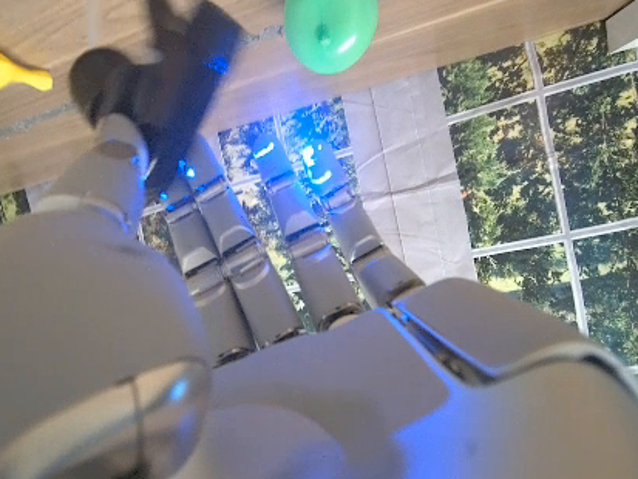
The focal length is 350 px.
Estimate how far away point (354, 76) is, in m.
0.497
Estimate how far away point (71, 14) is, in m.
0.257
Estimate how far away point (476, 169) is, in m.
0.532
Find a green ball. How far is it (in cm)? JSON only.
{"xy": [332, 0], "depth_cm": 23.4}
